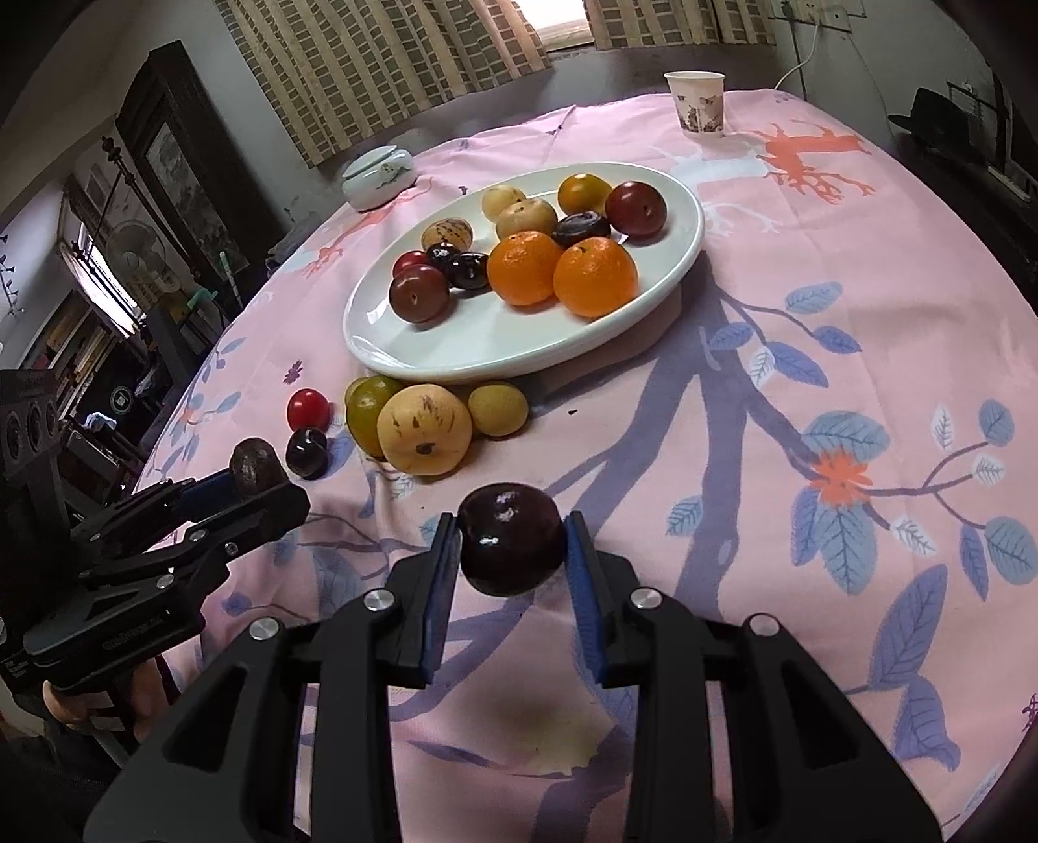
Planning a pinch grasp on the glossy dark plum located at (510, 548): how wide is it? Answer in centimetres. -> 3.0
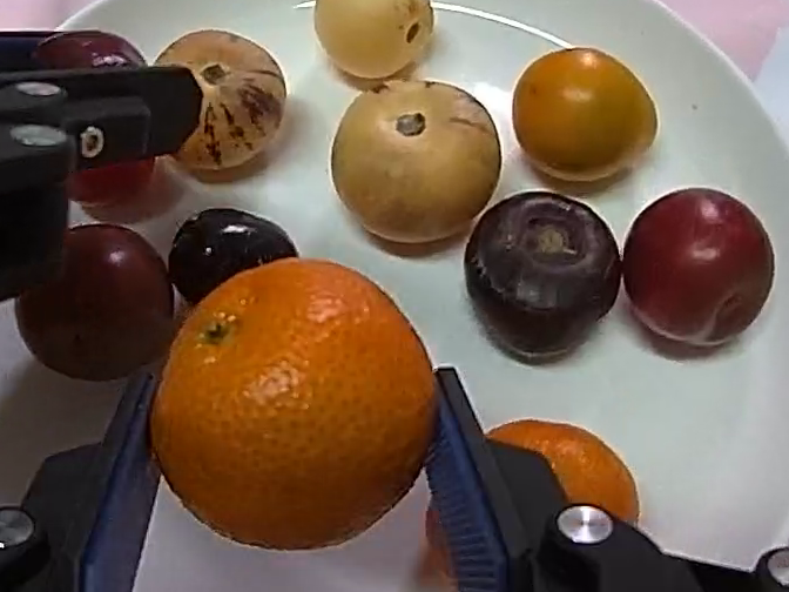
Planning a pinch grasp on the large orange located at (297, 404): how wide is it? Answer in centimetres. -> 4.6
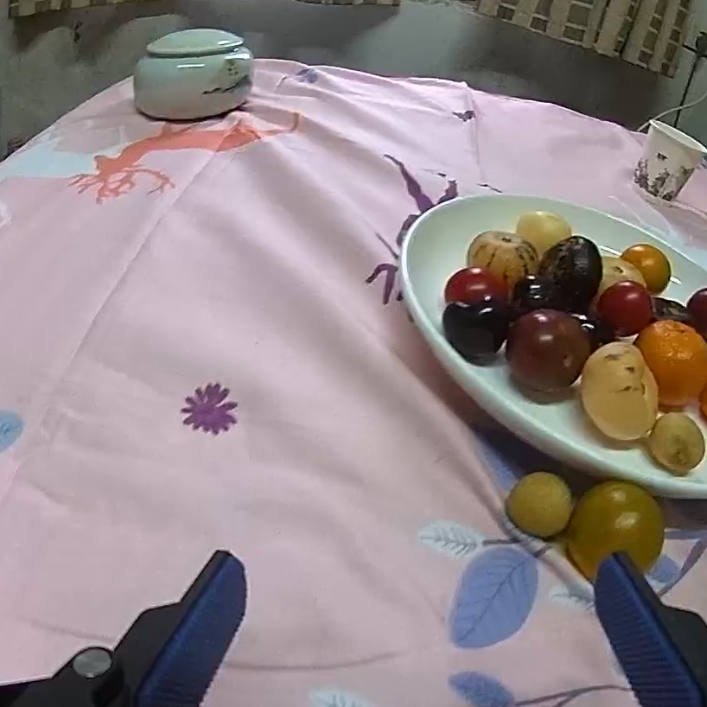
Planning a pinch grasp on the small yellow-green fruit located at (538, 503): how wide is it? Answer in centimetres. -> 2.6
